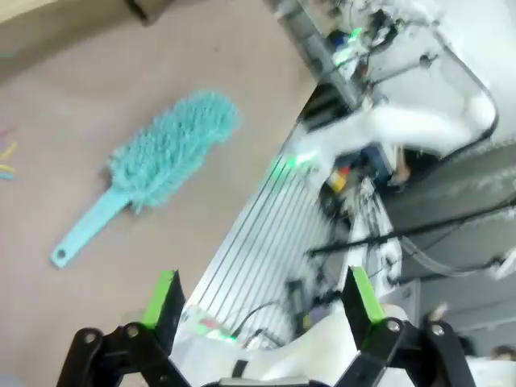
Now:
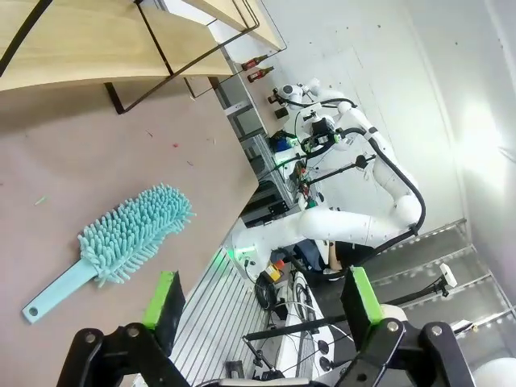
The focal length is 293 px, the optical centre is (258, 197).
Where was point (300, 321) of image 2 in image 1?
[366, 232]
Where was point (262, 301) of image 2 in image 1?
[327, 211]
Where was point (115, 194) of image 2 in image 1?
[149, 107]
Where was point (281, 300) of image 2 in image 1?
[345, 212]
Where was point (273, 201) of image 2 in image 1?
[336, 104]
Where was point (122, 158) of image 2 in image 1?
[155, 69]
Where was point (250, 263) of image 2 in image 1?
[313, 170]
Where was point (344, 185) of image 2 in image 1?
[408, 88]
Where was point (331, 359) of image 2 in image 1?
[397, 277]
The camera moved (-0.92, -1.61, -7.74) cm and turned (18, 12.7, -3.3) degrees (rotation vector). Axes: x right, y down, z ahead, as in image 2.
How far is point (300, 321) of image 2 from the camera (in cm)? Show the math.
Same point in image 1: (366, 232)
Lens distortion: too large to triangulate
Depth by eye: about 121.5 cm
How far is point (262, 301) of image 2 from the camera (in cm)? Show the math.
Same point in image 1: (327, 211)
Lens distortion: small
Without the rotation = (327, 211) rotated by (-18, -12.7, 3.3) degrees = (259, 309)
Shift in y = 309 - 301 = 8 px, too small to triangulate
Depth by eye: about 118.9 cm
